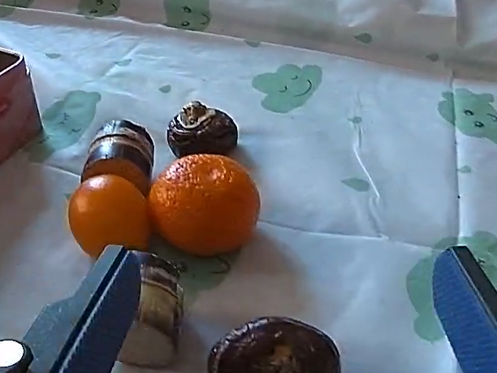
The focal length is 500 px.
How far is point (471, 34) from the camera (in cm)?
36.1
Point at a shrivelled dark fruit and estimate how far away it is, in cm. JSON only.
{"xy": [275, 370], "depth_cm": 14.0}
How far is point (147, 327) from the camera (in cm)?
14.7
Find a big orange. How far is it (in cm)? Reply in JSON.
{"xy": [203, 201], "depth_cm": 19.4}
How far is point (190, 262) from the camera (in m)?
0.205
